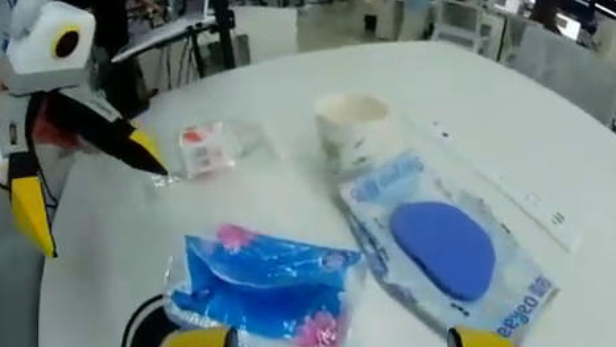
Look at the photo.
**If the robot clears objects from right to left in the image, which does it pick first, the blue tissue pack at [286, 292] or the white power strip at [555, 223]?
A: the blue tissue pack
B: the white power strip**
B

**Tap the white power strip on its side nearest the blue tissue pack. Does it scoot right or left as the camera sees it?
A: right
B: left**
A

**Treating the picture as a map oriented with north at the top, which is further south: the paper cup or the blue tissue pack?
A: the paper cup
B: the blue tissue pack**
B

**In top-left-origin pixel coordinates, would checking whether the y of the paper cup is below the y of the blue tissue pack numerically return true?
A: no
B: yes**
B

